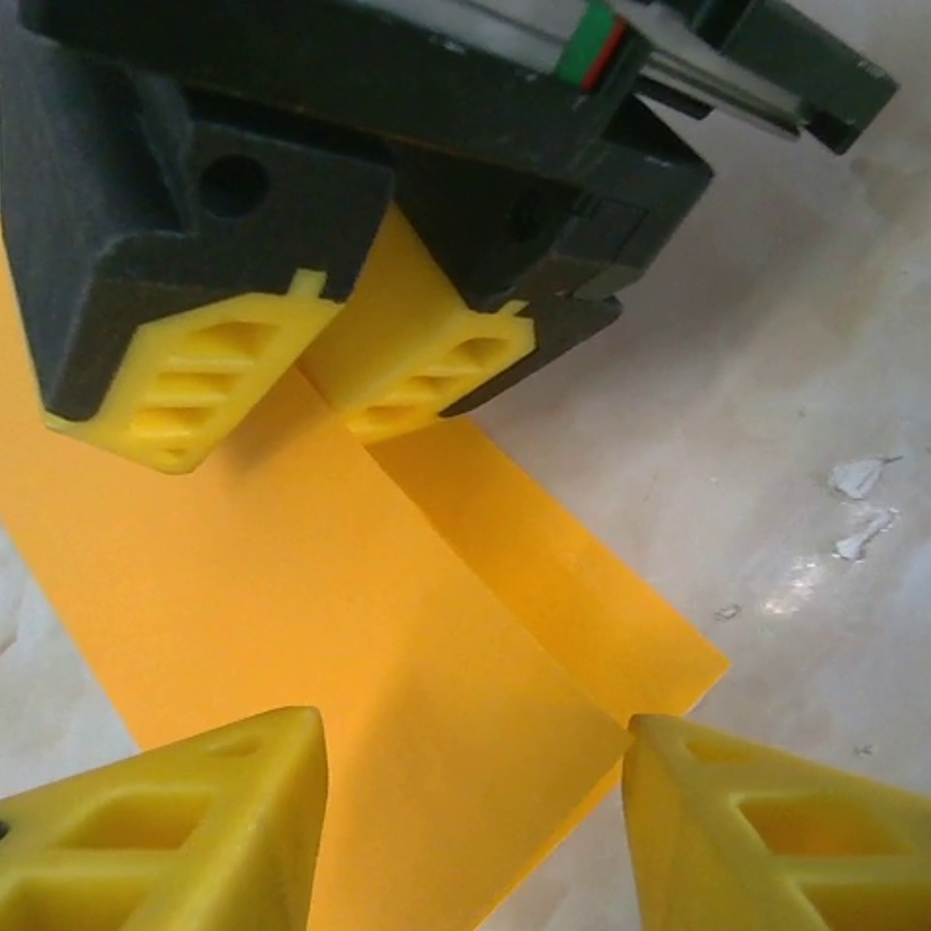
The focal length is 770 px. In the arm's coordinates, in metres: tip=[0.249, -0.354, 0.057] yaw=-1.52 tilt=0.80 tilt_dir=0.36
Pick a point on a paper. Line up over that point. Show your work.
Paper: pixel (348, 621)
Spot straight below the gripper: (486, 748)
Error right in the picture ≈ -0.020 m
Error up in the picture ≈ 0.016 m
Picture right, in the arm's axes = (cos(yaw), sin(yaw)) = (cos(-1.52), sin(-1.52)) = (0.051, -0.999)
Picture up, in the arm's axes = (-sin(yaw), cos(yaw)) = (0.999, 0.051)
Move = error right × picture right + error up × picture up = -0.020 × (0.051, -0.999) + 0.016 × (0.999, 0.051) = (0.015, 0.021) m
New position = tip + move = (0.249, -0.354) + (0.015, 0.021) = (0.264, -0.333) m
Length of the move = √(0.015² + 0.021²) = 0.026 m
Lined up already (within 0.02 m)? 0.026 ≥ 0.02, so no
